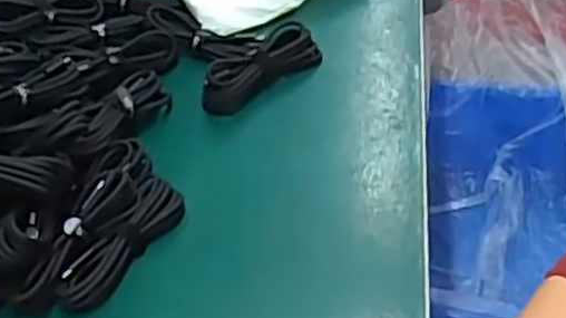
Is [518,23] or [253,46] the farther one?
[518,23]

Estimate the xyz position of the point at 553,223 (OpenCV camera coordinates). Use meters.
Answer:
(0.521, 0.125, 1.505)

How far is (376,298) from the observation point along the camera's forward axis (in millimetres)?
482

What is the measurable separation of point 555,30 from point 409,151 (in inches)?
42.51

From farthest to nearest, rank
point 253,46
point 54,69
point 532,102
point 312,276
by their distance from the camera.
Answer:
point 532,102 → point 253,46 → point 54,69 → point 312,276

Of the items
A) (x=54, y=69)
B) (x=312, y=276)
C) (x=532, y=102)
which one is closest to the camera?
(x=312, y=276)

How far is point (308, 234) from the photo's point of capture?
0.529 metres

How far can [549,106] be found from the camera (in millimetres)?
1472

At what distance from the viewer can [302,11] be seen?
28.36 inches

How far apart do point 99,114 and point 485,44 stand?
1106mm

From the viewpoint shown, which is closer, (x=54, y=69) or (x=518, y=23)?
(x=54, y=69)

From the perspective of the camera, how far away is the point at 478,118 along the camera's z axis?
1.528m

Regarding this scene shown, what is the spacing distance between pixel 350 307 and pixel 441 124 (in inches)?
43.66

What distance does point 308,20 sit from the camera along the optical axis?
0.707 meters

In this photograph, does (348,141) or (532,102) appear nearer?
(348,141)

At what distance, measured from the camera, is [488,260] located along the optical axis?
142.2 centimetres

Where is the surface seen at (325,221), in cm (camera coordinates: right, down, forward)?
(2.9, 4.3, 53.6)

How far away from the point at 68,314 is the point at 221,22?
0.313 meters

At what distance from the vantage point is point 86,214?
51.5 centimetres

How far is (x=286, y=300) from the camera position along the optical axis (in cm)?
49.5

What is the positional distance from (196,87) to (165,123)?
0.046 m

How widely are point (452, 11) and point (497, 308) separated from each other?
2.326 ft

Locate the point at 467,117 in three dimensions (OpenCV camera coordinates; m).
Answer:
(0.358, -0.079, 1.528)
